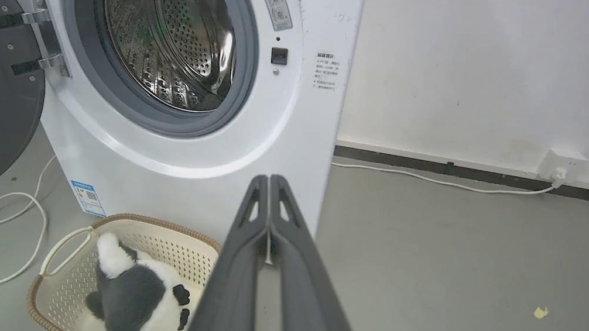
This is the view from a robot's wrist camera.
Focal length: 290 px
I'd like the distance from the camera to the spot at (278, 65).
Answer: I'd estimate 41 centimetres.
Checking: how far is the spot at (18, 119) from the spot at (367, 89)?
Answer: About 87 centimetres, straight-line.
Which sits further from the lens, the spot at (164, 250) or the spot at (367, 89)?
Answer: The spot at (367, 89) is farther.
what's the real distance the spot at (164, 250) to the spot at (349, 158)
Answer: It comes to 71 centimetres.
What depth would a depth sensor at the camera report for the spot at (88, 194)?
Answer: Close to 65 centimetres.
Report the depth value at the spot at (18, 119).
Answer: Roughly 44 centimetres from the viewpoint.
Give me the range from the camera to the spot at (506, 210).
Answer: Roughly 92 centimetres from the viewpoint.
